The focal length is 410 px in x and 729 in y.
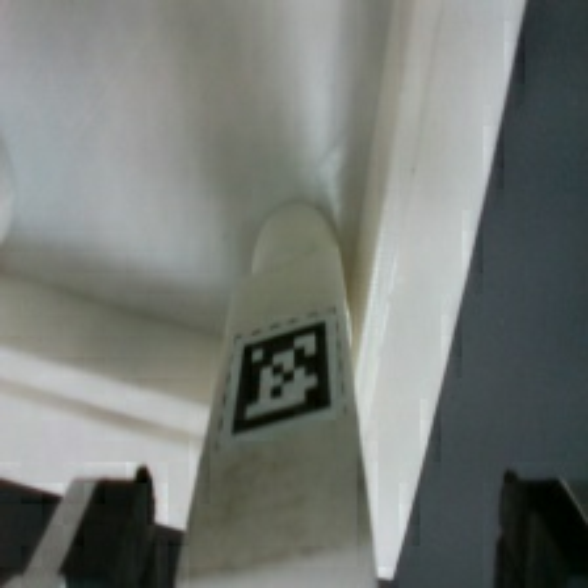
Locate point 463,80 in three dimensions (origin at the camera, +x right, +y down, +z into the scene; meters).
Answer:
(0.043, -0.030, 0.108)

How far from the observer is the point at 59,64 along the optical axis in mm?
132

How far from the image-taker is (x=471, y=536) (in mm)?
183

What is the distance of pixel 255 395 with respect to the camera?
0.089 m

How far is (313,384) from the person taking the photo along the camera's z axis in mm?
87

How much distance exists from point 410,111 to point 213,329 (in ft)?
0.274

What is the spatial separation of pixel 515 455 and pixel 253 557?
0.144 m

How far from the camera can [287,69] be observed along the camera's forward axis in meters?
0.133

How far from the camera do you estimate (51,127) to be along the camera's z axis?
0.450 feet

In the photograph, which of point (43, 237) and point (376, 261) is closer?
point (376, 261)

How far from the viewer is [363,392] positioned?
0.131 meters

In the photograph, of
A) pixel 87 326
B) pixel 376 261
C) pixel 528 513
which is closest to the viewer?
pixel 528 513

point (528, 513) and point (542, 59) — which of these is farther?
point (542, 59)

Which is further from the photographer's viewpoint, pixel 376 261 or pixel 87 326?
pixel 87 326

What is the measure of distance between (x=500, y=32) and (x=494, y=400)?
9.0cm

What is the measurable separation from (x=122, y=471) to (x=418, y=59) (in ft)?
0.383

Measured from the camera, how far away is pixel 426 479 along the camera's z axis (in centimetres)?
17.5

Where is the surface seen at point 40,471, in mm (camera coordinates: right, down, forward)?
(-86, 34, 139)

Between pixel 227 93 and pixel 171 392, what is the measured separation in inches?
2.25

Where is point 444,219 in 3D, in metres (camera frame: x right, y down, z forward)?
(0.041, -0.011, 0.117)

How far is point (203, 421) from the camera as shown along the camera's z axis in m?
0.135

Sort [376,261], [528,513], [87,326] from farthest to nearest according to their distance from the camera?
1. [87,326]
2. [376,261]
3. [528,513]

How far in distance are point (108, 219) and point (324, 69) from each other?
0.079 meters
